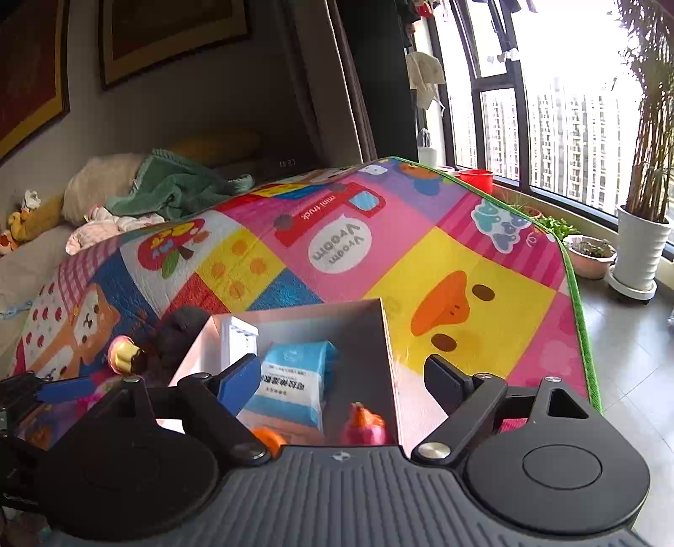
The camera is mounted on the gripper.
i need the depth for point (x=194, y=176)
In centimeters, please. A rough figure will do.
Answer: The depth is 86 cm.
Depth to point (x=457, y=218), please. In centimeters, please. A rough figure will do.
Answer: It's roughly 44 cm from the lens.
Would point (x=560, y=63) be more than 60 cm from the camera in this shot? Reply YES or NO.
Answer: YES
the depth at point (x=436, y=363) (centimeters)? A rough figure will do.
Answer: The depth is 13 cm.
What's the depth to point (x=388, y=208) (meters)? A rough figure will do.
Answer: About 0.44 m from the camera.
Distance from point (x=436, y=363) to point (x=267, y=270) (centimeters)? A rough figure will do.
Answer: The distance is about 32 cm.
